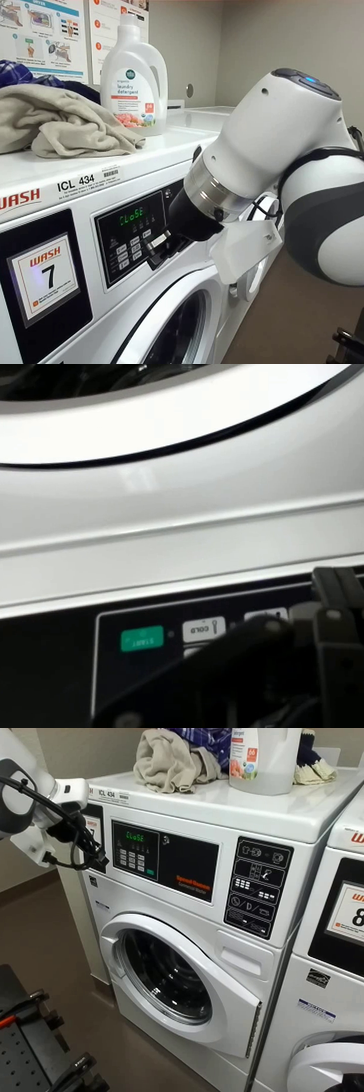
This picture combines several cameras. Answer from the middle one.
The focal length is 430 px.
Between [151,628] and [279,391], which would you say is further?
[279,391]

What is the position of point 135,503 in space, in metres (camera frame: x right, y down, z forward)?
(-0.031, -0.029, 0.302)

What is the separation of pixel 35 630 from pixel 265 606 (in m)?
0.130

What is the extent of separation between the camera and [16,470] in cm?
35.4

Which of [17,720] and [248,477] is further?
[248,477]

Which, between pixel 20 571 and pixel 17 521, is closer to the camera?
pixel 20 571

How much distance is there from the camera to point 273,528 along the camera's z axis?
26.2 centimetres

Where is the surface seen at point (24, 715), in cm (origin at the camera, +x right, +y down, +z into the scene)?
(-7.9, 8.6, 23.5)

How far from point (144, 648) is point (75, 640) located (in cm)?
4.0

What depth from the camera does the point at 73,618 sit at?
0.260 metres

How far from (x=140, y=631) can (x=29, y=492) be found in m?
0.148

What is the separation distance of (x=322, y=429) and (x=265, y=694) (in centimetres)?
23.9

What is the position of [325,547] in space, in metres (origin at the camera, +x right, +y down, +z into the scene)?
(0.084, 0.001, 0.246)

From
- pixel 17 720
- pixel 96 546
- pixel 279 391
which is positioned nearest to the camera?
pixel 17 720

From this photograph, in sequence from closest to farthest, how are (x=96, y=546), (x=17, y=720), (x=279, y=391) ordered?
(x=17, y=720) < (x=96, y=546) < (x=279, y=391)

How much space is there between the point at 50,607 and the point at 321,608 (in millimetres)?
184

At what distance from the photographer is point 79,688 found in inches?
9.32

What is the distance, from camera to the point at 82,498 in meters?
0.316

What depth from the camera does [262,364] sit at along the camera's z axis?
296mm

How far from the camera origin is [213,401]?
1.002 feet

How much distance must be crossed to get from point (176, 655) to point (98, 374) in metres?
0.440

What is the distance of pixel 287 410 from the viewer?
1.086ft

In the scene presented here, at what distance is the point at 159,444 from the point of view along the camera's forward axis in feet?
1.058
